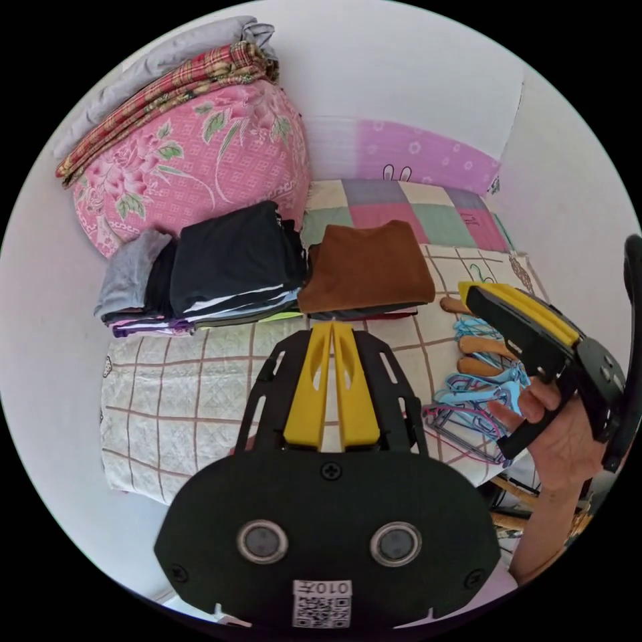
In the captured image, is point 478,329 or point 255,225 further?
point 478,329

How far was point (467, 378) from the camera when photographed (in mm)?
549

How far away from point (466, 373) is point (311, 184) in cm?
137.6

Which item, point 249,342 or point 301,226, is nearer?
point 249,342

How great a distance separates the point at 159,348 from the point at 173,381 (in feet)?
0.647

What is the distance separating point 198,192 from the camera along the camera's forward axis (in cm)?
46.4

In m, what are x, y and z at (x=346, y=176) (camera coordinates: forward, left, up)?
(1.070, -0.153, 1.060)

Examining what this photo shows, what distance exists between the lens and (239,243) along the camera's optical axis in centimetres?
43.2

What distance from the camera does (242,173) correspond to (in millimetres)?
465

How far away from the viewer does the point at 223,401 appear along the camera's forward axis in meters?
0.573

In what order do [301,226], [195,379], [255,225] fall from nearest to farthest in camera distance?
[255,225] < [195,379] < [301,226]

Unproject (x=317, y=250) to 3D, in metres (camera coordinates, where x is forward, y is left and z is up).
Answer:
(0.631, 0.028, 0.270)

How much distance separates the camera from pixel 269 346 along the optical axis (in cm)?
65.3

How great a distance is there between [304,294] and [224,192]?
1.570ft

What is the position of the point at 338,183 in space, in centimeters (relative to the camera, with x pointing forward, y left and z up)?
(105.1, -9.2, 97.1)

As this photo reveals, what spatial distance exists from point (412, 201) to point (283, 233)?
1033 millimetres

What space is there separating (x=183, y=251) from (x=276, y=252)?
0.310m

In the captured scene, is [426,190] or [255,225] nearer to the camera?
[255,225]

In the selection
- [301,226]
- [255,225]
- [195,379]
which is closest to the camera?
[255,225]

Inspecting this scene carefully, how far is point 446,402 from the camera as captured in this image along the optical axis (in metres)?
0.528

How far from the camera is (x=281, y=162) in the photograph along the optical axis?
19.56 inches

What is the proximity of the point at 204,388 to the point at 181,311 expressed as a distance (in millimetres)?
319

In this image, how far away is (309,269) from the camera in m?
0.605
